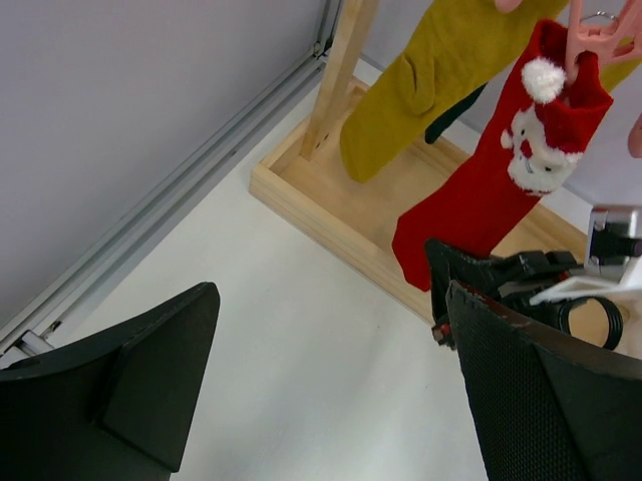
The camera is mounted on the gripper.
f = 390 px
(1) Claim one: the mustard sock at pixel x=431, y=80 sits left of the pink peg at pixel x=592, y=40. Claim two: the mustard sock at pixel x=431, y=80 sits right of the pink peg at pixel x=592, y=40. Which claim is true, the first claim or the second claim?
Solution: the first claim
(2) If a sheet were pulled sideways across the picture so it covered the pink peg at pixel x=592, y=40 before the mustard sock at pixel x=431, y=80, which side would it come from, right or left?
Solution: right
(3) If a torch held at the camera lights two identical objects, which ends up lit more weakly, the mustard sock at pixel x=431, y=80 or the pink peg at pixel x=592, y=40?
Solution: the mustard sock
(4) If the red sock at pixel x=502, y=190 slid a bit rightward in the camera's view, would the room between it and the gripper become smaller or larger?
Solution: larger
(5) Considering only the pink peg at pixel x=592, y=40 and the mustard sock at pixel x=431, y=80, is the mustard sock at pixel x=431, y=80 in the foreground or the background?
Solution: the background
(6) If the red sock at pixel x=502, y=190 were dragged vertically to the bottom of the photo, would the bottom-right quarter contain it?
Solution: yes
